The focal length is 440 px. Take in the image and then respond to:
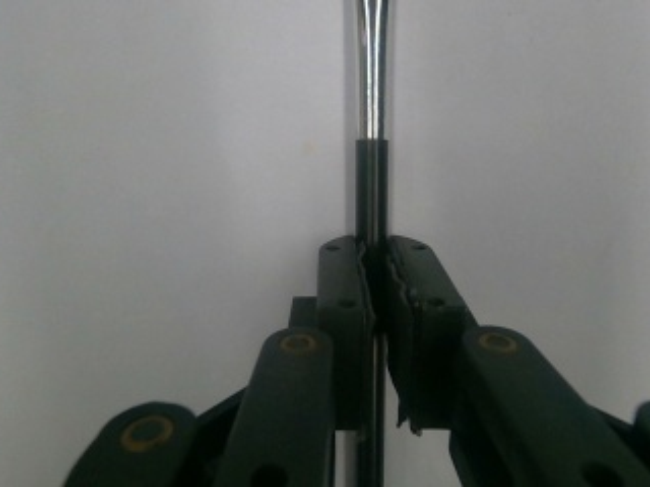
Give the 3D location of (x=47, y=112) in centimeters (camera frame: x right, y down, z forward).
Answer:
(-6.6, -3.1, 10.7)

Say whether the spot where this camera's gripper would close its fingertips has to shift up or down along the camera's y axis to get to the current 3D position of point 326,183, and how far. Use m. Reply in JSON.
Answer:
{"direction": "up", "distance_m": 0.021}

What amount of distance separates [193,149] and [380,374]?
68 millimetres

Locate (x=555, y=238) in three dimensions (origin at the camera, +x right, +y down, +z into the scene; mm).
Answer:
(58, -1, 109)

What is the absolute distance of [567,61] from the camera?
104mm

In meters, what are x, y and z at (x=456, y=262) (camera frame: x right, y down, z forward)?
(0.033, 0.005, 0.110)

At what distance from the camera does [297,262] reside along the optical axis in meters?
0.111

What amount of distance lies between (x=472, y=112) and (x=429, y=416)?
0.233 ft

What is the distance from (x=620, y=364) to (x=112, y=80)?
146 millimetres

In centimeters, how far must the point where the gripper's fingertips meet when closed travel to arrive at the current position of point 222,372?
4.6

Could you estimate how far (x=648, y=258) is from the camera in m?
0.109

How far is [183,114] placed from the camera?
10.6 centimetres

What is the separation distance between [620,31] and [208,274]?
11.6 cm

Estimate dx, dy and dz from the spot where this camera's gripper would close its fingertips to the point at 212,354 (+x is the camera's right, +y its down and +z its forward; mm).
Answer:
(-40, 22, 2)

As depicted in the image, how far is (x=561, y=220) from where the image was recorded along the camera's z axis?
10.8 cm

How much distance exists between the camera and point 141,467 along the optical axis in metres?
0.046

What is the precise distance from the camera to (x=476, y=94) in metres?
0.105

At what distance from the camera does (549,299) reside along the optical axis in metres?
0.111

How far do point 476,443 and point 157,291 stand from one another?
0.270ft

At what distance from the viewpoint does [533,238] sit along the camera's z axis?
4.29 inches

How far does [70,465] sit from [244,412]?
0.097 meters

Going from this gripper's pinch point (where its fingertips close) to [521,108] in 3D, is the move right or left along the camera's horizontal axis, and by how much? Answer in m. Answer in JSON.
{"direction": "right", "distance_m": 0.036}
